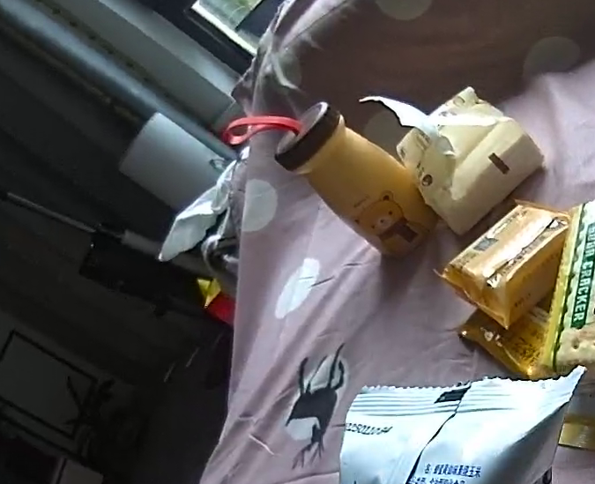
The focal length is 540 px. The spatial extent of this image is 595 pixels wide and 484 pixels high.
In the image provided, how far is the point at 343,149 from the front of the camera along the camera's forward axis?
0.420m

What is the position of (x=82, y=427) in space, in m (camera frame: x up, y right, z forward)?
(-0.733, -0.980, 2.173)

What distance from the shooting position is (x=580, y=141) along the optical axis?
0.338 meters

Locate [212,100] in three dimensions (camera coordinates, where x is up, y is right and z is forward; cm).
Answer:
(37.2, -23.0, 138.5)

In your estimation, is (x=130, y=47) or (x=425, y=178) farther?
(x=130, y=47)

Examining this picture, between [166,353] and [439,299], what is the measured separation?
6.580 ft

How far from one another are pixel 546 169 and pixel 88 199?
139.4 cm

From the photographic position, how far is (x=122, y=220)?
1497mm

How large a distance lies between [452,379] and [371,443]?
201 millimetres

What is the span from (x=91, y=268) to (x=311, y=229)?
0.908 m

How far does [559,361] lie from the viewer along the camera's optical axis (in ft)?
0.692

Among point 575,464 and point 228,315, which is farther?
point 228,315

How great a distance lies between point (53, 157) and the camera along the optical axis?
144.1 centimetres

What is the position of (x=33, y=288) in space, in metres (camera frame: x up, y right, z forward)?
(-0.120, -1.079, 2.033)

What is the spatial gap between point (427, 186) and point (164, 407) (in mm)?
2015

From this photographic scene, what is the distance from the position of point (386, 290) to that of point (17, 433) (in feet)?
7.159

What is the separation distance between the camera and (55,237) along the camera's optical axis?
1579 millimetres

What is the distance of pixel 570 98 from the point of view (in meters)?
0.386

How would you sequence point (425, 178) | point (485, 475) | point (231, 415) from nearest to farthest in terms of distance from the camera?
point (485, 475) < point (425, 178) < point (231, 415)

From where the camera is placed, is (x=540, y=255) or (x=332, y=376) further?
(x=332, y=376)

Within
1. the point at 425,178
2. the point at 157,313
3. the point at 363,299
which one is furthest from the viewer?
the point at 157,313

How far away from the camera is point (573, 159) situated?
0.333 metres

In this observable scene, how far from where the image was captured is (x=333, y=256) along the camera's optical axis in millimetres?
544
